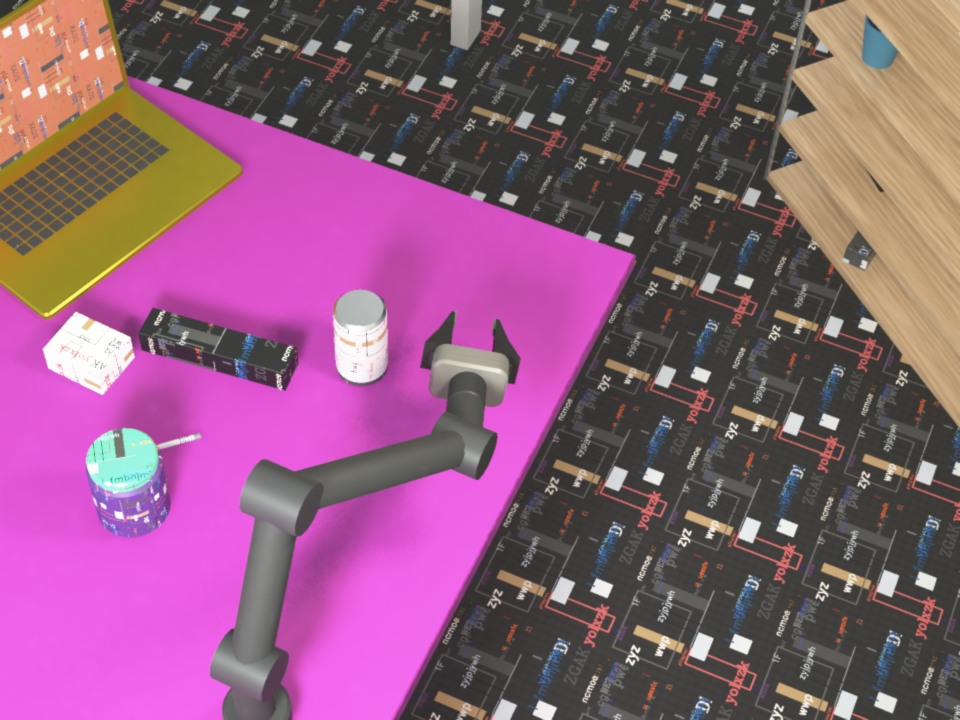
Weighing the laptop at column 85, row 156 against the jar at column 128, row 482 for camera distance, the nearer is the jar.
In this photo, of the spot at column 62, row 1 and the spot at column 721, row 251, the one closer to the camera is the spot at column 62, row 1.
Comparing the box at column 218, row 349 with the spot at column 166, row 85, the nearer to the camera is the box at column 218, row 349.
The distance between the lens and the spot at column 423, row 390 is 7.1 ft.
